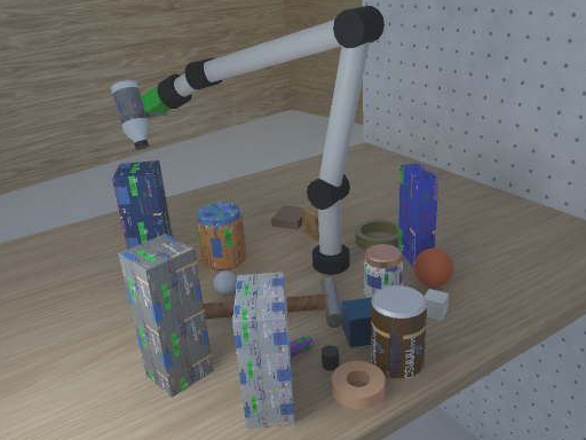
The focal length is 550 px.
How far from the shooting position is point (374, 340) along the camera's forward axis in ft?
2.472

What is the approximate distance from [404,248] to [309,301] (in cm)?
24.9

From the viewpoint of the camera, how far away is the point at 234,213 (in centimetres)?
102.5

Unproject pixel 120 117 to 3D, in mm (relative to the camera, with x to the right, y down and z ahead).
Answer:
(-381, -227, 1231)

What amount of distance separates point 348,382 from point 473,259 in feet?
1.348

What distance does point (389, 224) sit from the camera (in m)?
1.140

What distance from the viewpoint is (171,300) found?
0.708 m

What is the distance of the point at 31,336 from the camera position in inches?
35.60

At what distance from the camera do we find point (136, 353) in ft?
2.778

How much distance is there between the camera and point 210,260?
1.046 m

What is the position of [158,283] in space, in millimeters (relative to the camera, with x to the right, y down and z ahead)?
(-166, 79, 687)

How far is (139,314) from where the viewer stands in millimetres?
735

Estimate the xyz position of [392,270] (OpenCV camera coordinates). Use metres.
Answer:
(0.152, 0.078, 0.847)

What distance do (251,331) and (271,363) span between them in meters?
0.052

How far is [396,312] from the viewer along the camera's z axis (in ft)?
2.342

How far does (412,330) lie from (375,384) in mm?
86
